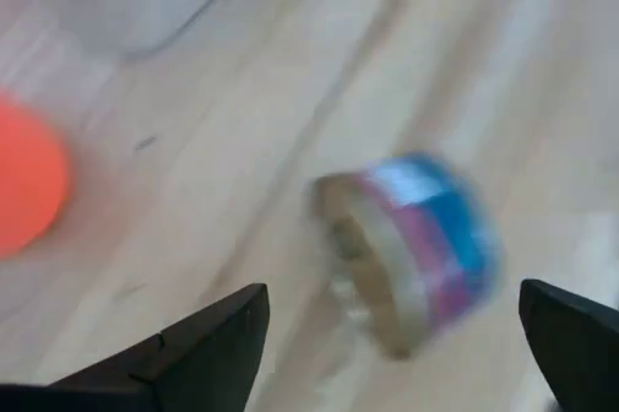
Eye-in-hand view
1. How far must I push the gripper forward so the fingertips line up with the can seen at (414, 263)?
2.7 centimetres
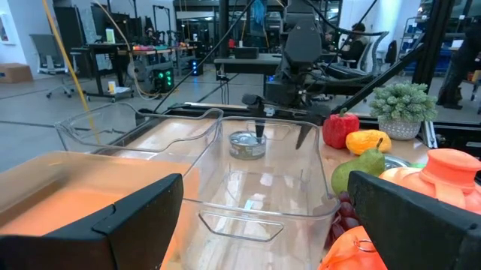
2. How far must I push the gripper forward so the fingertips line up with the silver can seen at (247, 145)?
35.4 centimetres
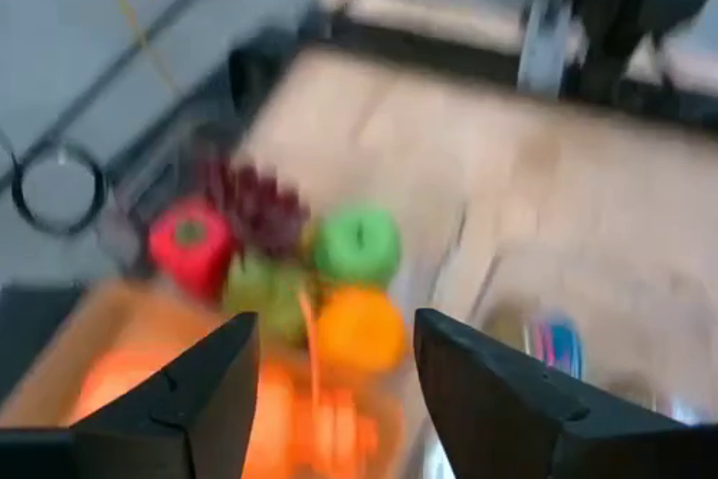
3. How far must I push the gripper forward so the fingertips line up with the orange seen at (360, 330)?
19.3 centimetres
